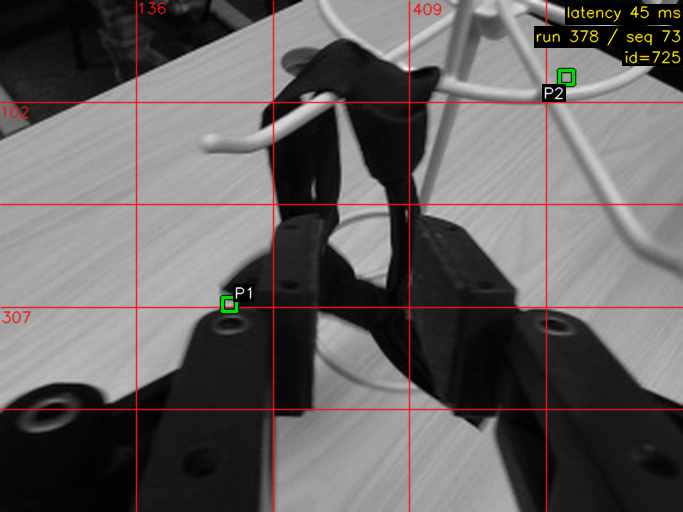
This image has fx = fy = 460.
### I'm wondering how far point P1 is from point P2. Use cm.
The distance of point P2 from point P1 is about 39.5 cm.

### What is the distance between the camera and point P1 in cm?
The camera sees point P1 at a depth of 30.0 cm.

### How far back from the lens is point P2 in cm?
The camera sees point P2 at a depth of 46.0 cm.

